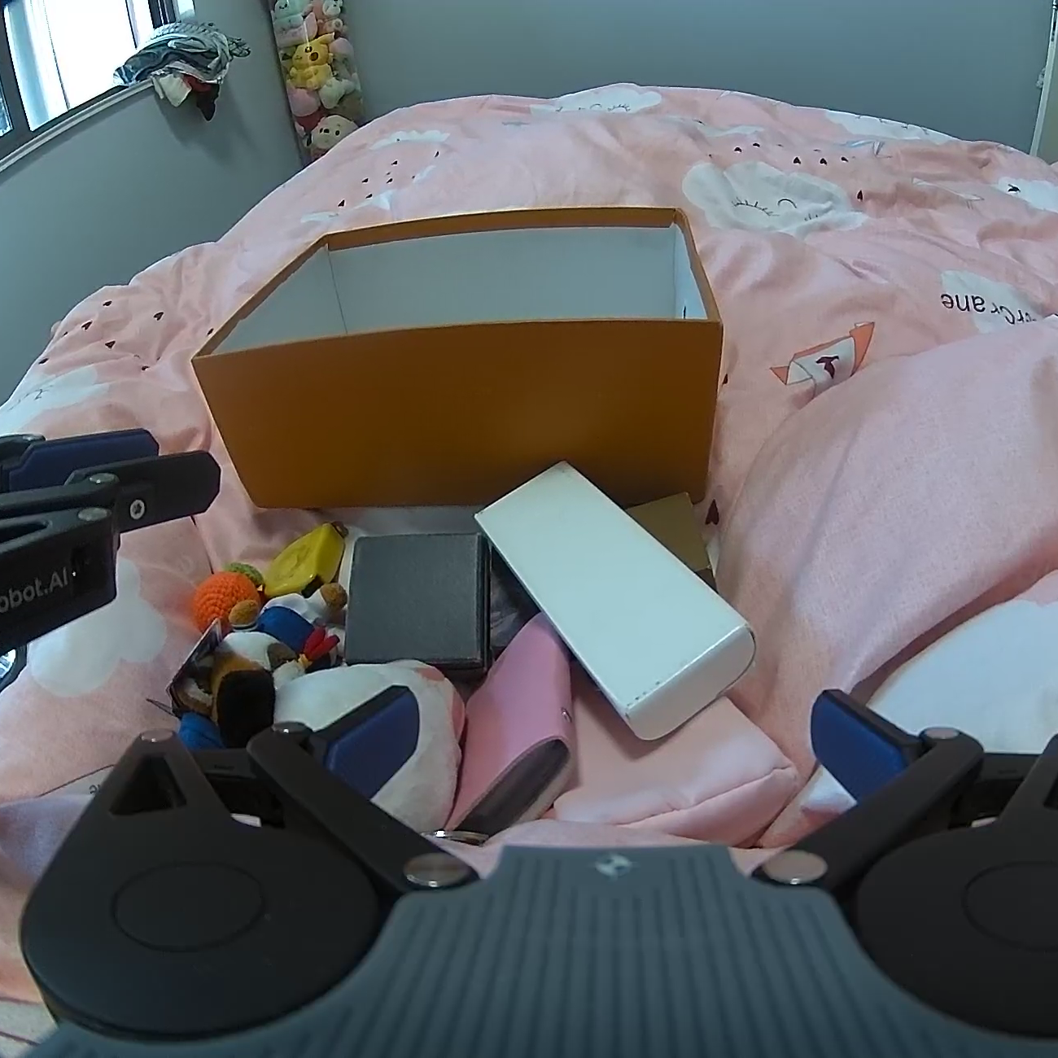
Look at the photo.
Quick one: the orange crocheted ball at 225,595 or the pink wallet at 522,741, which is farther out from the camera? I'd go with the orange crocheted ball.
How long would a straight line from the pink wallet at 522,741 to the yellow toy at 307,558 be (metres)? 0.196 m
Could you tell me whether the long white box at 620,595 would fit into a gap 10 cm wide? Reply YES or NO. YES
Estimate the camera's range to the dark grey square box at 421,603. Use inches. I'd say 11.8 in.
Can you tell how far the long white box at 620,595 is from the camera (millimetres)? Its depth is about 259 mm.
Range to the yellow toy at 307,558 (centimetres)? 33.4 cm, roughly.
